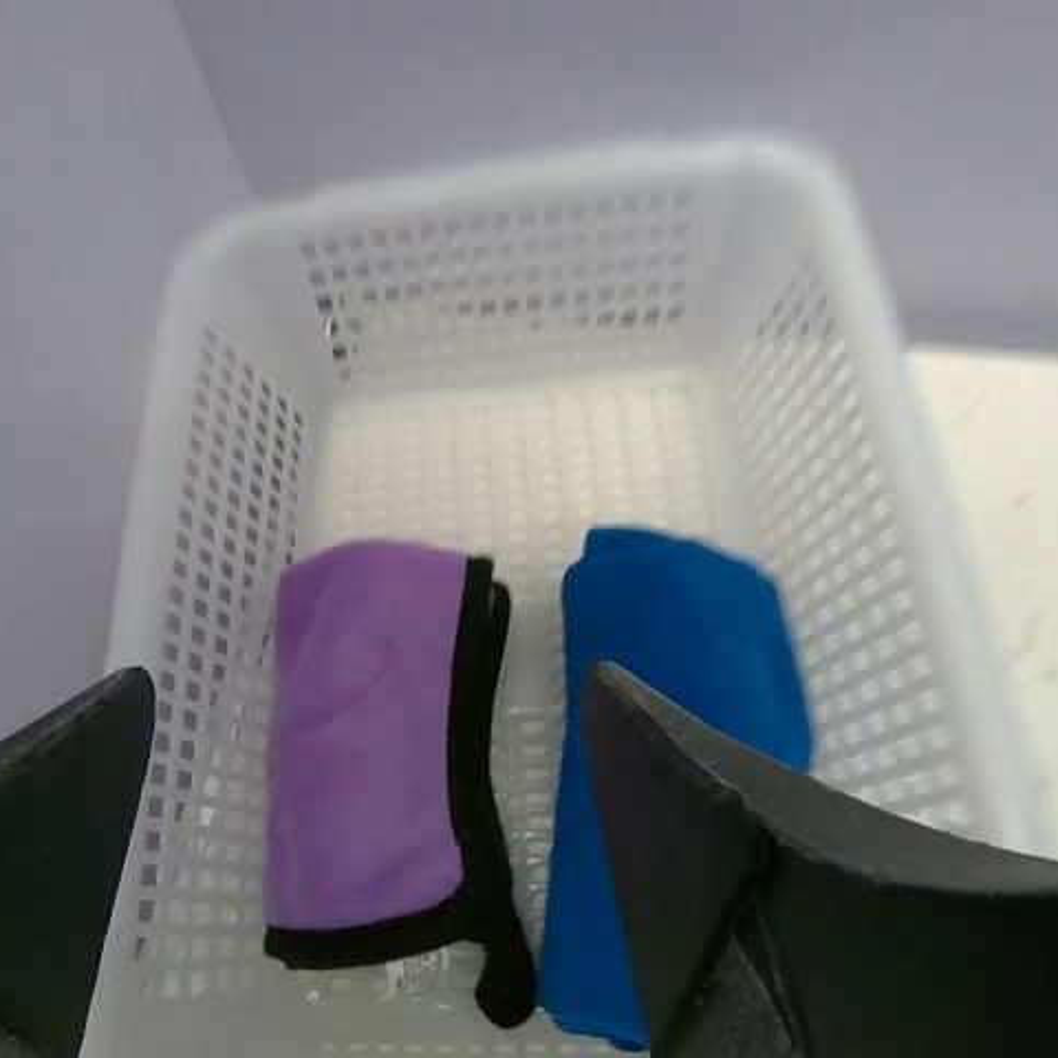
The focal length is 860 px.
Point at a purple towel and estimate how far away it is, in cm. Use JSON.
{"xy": [386, 847], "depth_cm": 28.8}
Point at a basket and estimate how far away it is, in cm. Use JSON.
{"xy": [503, 358], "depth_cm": 41.4}
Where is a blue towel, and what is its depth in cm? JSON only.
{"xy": [684, 616], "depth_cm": 29.1}
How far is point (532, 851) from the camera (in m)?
0.328
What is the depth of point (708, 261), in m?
0.362
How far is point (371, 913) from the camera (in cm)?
28.0
